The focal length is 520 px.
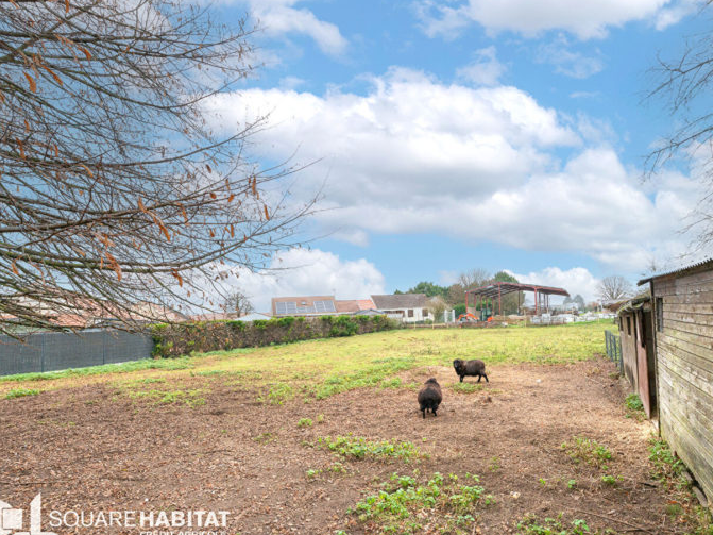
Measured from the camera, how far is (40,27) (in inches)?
171

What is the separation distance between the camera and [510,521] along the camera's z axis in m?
5.58

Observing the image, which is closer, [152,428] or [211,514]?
[211,514]

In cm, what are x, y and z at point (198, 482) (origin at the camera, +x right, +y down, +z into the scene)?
(-209, 283, 692)

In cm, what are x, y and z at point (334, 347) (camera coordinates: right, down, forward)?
(-132, 472, 3090)

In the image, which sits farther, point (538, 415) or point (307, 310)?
point (307, 310)

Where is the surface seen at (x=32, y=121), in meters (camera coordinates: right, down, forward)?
(-2.95, -1.33, 4.72)

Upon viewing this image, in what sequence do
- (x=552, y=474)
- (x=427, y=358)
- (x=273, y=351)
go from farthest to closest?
(x=273, y=351) > (x=427, y=358) > (x=552, y=474)

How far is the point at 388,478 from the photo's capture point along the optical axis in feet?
22.7

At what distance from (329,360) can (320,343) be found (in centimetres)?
1264

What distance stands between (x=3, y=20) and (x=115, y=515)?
16.8ft

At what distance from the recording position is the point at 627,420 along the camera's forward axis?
10.0m

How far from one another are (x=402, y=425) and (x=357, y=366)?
9656 millimetres

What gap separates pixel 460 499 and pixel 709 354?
3.12 meters

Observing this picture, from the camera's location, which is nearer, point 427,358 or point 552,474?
point 552,474

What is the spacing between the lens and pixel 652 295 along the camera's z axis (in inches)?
351

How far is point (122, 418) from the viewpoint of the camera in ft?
35.8

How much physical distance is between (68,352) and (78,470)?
58.2 feet

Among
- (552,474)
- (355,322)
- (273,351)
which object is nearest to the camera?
(552,474)

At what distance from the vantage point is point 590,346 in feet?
76.1

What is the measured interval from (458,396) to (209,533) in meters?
8.31

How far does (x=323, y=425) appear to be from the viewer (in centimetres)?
998

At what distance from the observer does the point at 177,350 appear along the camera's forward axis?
2753 centimetres
